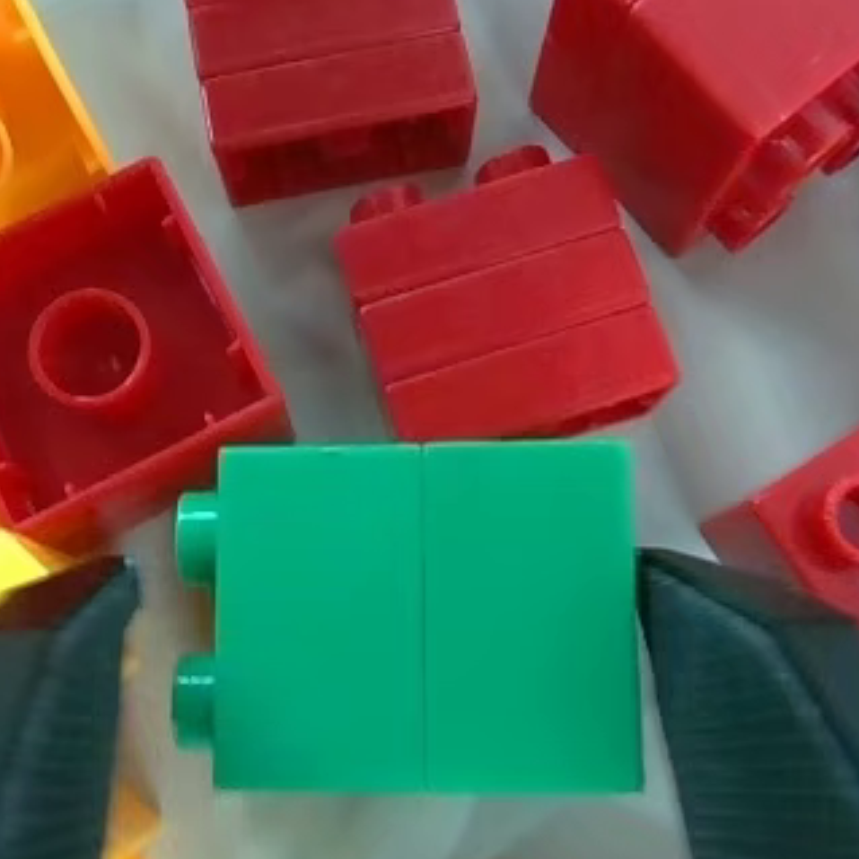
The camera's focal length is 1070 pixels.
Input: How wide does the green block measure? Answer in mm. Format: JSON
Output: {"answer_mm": 39}
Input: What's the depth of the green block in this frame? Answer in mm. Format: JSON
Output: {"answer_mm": 97}
